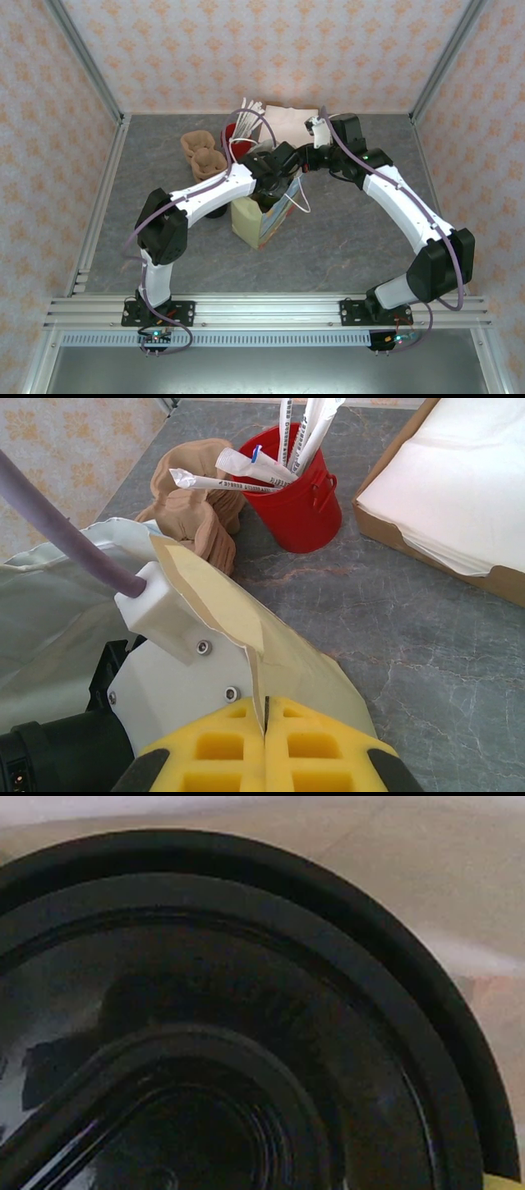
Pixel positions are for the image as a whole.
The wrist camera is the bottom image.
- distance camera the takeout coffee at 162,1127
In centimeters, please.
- around 8.2 centimeters
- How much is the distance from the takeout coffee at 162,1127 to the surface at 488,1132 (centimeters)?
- around 3.7 centimeters
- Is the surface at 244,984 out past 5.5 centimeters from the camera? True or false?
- true
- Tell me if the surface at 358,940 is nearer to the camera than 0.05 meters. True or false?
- false
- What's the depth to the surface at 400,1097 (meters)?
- around 0.088 meters
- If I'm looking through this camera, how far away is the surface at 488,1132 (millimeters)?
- around 94 millimeters
